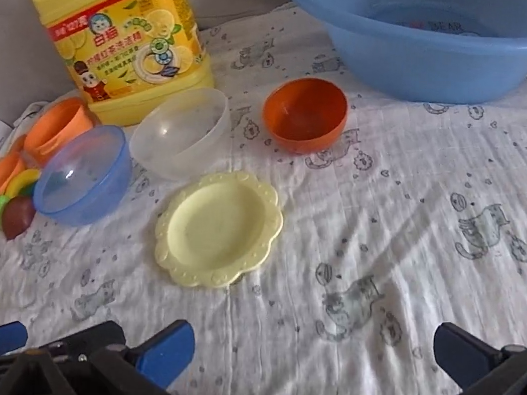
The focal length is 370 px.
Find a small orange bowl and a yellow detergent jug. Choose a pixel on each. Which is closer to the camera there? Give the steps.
Small orange bowl: pixel (304, 113), depth ≈ 29.4 cm
Yellow detergent jug: pixel (124, 20), depth ≈ 26.1 cm
Comparison: 26.1 < 29.4
Answer: yellow detergent jug
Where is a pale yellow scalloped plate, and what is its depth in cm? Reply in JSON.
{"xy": [219, 228], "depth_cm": 26.3}
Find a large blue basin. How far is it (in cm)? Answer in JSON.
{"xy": [434, 10], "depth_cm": 37.1}
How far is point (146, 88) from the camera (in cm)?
32.4
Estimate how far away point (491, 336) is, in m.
0.19
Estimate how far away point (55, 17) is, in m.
0.24
